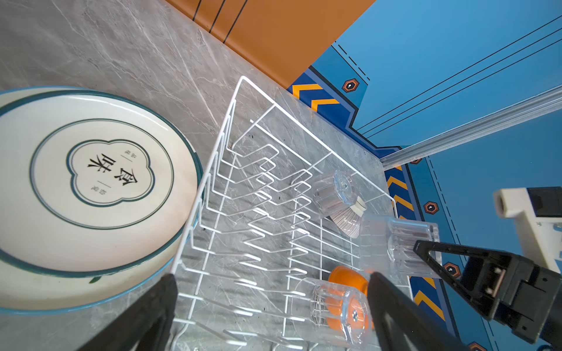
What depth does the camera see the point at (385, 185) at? 789 millimeters.
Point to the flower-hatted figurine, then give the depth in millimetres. No flower-hatted figurine in view, so I can't say.
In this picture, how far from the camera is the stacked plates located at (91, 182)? 197 millimeters.
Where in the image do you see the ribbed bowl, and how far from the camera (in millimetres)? I can't answer that: there isn't a ribbed bowl in the photo.
